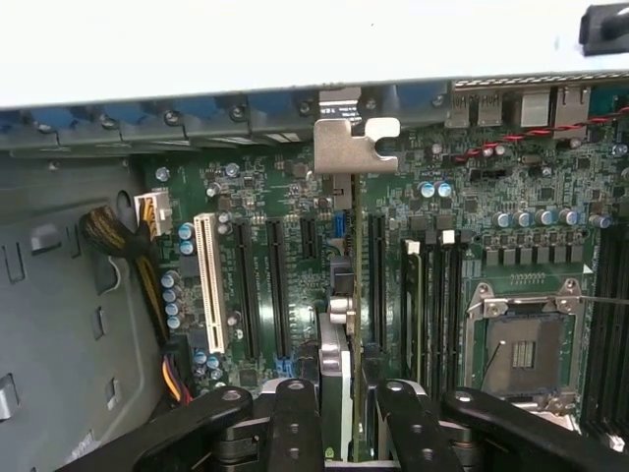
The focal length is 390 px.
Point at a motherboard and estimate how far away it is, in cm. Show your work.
Pixel: (466, 258)
Edge pixels: (161, 279), (597, 272)
Size in pixels = sqrt((597 - 161)^2 + (279 - 272)^2) = 436 px
True size ≈ 27.4 cm
Distance from the camera = focal length * true size / size in pixels = 390 * 27.4 / 436 = 24.5 cm
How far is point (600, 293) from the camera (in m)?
0.241
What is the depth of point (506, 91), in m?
0.196
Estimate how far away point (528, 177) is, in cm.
23.1
